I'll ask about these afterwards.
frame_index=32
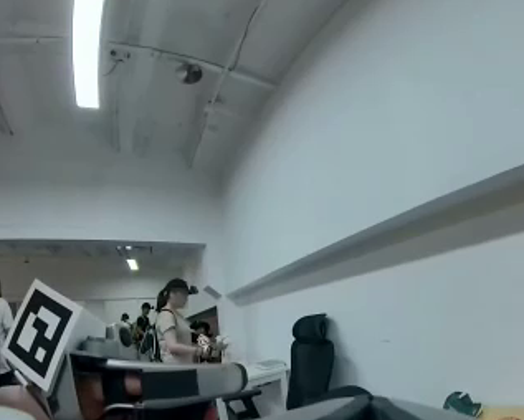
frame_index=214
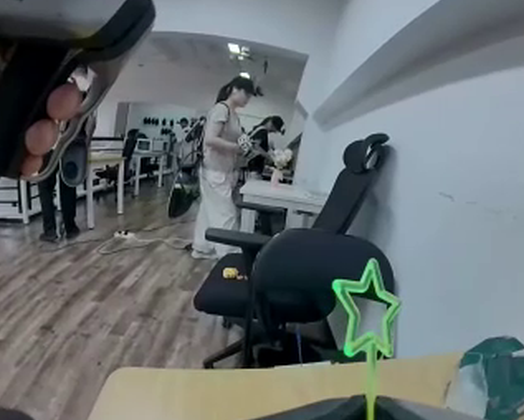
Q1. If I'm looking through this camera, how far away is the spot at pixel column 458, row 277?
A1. About 0.44 m

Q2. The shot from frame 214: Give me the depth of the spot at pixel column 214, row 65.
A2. About 5.38 m

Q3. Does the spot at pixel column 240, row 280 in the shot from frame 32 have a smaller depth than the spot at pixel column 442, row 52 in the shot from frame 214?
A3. Nope

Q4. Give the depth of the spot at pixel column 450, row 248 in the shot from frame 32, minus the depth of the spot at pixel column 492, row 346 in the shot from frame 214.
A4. 0.56 m

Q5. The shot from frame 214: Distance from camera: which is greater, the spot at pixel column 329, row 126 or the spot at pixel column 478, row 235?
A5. The spot at pixel column 329, row 126

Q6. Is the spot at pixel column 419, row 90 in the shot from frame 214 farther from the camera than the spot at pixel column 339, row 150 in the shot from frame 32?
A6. Nope

